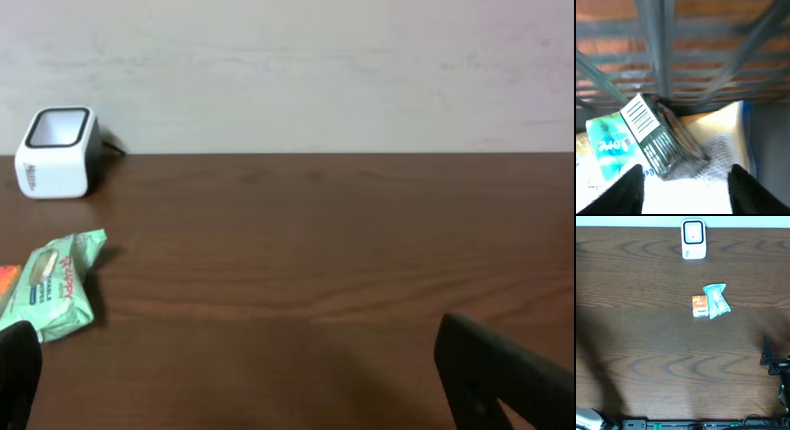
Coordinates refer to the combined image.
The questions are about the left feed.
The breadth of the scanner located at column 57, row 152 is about 10.6 cm.
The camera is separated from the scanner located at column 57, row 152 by 46.6 cm.
